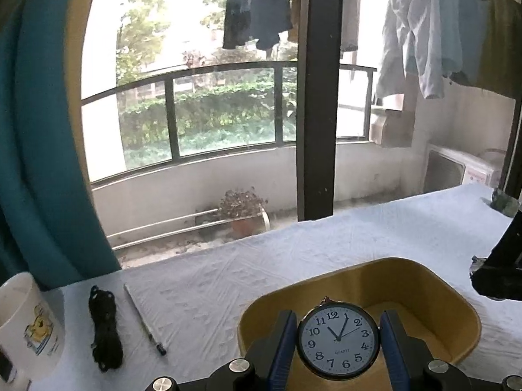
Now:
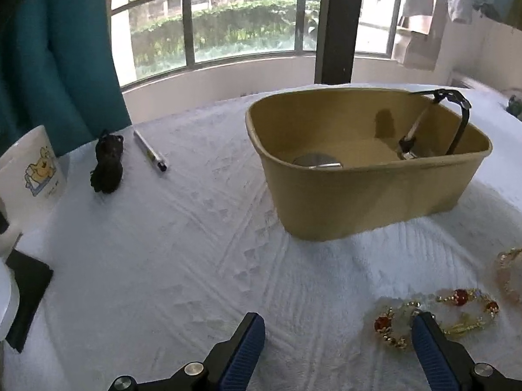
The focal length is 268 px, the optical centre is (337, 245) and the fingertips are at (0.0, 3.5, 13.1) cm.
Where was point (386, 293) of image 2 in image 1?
out of view
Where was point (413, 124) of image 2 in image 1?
[400, 298]
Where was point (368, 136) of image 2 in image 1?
[356, 309]
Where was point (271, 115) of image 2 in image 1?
[257, 317]
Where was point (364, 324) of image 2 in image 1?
out of view
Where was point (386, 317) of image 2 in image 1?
out of view
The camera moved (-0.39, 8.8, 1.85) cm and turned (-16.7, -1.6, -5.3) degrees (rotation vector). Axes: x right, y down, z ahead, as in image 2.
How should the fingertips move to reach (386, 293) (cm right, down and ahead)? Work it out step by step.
Match in image 1: out of view, so can't triangulate
Depth by eye ≈ 13.9 cm
Right of the camera = (x − centre x) × depth / focal length = (386 − 337) × 13.9 / 268 = 2.5 cm
Down from the camera = (y − centre y) × depth / focal length = (293 − 245) × 13.9 / 268 = 2.5 cm
Offset = (right, down, depth) − fingertips = (2.5, 2.5, 13.9) − (0.0, 3.5, 13.1) = (2.5, -1.0, 0.8) cm
Between the fingers? maybe
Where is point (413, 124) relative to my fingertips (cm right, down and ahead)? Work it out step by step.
Match in image 1: (400, 298)
Lens distortion: too large to triangulate
Depth by eye ≈ 22.6 cm
Right of the camera ≈ 7.1 cm
Down from the camera ≈ -11.4 cm
Offset = (right, down, depth) − fingertips = (7.1, -11.4, 22.6) − (0.0, 3.5, 13.1) = (7.1, -14.9, 9.5) cm
Between the fingers? no
